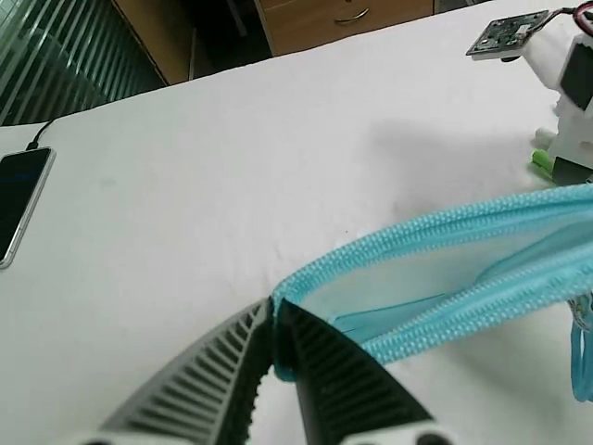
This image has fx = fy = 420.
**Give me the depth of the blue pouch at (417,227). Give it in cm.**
around 15.2 cm

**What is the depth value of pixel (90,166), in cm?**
around 51.1 cm

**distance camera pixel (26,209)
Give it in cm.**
around 49.9 cm

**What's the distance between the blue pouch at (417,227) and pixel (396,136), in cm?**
around 28.0 cm

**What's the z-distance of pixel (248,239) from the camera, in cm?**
around 39.4 cm

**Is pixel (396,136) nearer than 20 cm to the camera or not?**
no

